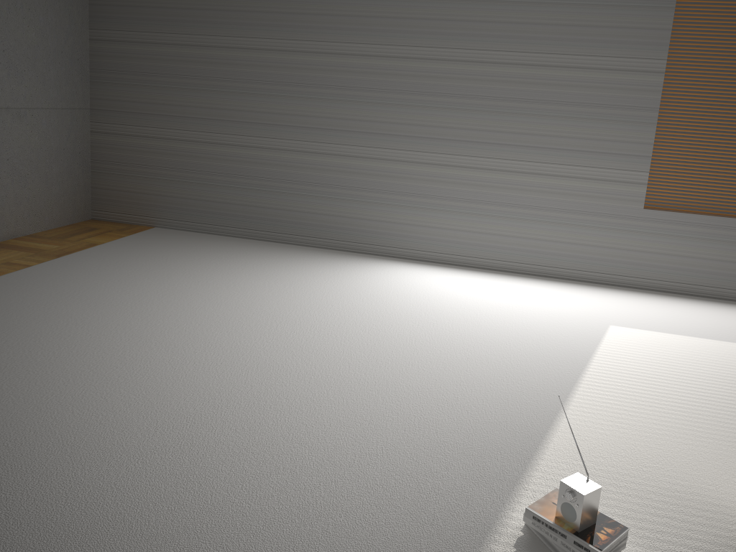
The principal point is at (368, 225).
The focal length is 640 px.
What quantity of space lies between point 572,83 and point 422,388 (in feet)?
10.1

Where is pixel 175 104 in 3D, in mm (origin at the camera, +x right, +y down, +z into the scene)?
(-1793, -1125, 5926)

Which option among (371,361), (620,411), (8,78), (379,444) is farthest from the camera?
(8,78)

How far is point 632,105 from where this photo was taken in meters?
5.00

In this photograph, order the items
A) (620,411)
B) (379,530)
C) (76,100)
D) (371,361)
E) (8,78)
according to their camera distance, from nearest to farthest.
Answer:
1. (379,530)
2. (620,411)
3. (371,361)
4. (8,78)
5. (76,100)

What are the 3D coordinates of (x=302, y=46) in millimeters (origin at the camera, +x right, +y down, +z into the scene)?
(-574, -1561, 5545)

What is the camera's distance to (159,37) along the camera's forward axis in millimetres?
5846

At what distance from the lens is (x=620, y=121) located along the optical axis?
5.04 m

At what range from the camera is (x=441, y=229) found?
18.2 feet

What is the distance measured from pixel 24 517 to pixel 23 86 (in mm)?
4292

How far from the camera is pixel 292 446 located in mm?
2517

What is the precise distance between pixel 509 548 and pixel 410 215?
3.72 meters

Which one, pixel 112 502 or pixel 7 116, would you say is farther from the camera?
pixel 7 116

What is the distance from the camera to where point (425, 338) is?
379 centimetres

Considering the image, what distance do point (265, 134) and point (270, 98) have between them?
318 millimetres

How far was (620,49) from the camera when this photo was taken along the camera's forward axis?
195 inches

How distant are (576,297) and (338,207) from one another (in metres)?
2.17

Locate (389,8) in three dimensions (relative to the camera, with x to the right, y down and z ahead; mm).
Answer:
(183, -1814, 5313)

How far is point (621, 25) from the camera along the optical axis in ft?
16.1

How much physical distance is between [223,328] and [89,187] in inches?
131

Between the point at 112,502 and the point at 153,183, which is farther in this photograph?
the point at 153,183

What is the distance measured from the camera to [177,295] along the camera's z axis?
4227 millimetres
